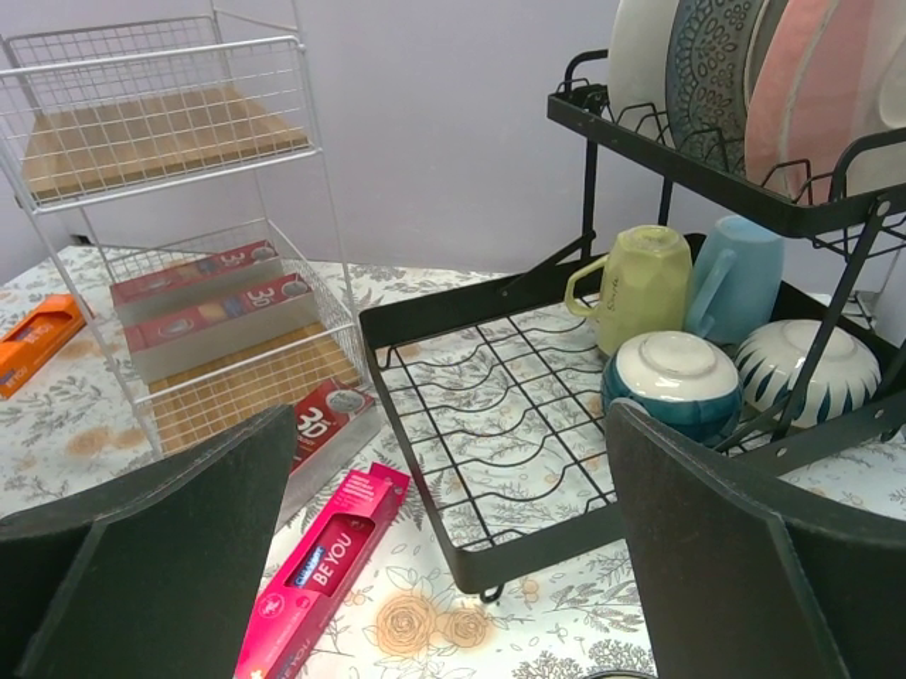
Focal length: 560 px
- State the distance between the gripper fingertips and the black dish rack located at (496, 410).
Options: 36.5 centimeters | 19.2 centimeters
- 36.5 centimeters
